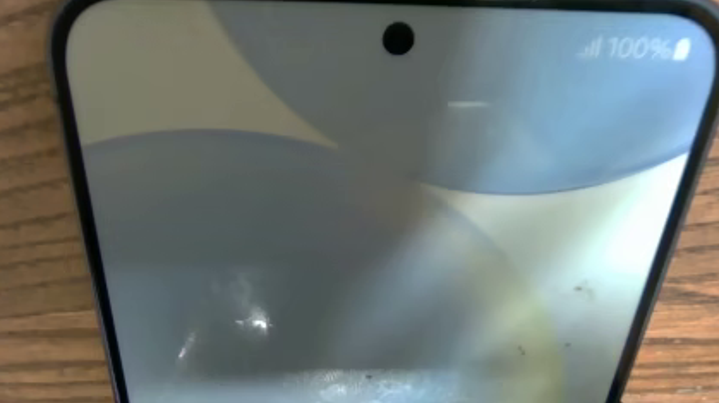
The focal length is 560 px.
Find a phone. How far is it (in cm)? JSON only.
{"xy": [385, 160], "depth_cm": 6.5}
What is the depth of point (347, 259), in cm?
7.1
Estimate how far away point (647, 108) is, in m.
0.063
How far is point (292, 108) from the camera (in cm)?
6.2
